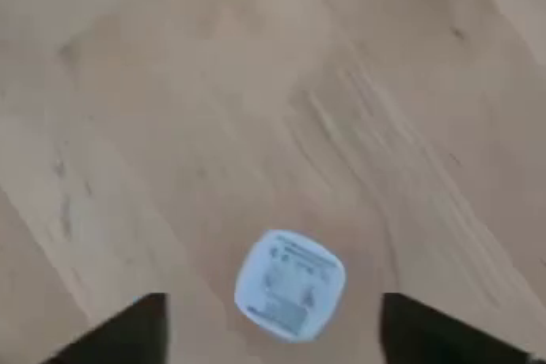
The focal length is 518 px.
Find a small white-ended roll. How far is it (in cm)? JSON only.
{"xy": [290, 285], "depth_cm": 15.2}
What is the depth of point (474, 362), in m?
0.073
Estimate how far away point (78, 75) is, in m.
0.185
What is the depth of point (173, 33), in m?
0.181
